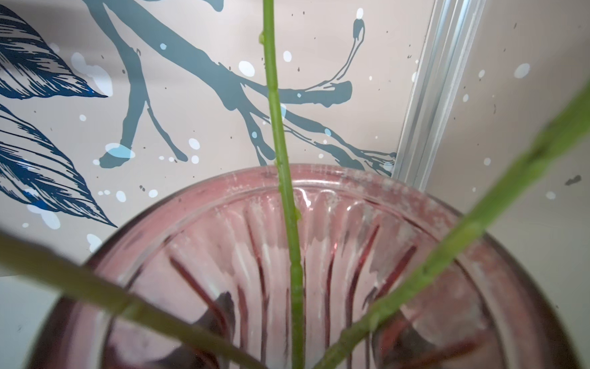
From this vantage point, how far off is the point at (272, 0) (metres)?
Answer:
Around 0.248 metres
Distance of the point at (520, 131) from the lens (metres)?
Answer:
Around 0.211 metres
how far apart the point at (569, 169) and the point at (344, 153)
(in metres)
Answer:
Around 0.225 metres
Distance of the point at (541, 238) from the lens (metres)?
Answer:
Around 0.198 metres
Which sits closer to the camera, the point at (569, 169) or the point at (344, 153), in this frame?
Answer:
The point at (569, 169)
